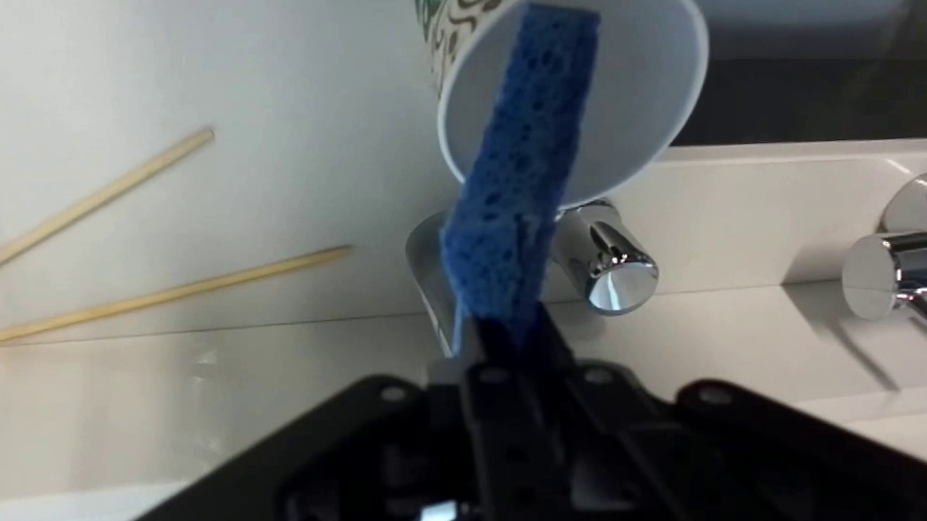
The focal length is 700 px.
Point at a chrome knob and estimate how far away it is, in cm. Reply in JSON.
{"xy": [600, 254], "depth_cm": 36.4}
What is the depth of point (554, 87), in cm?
16.6
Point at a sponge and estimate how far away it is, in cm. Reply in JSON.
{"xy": [498, 229], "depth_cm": 15.5}
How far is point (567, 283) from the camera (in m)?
0.427
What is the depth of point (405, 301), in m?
0.414
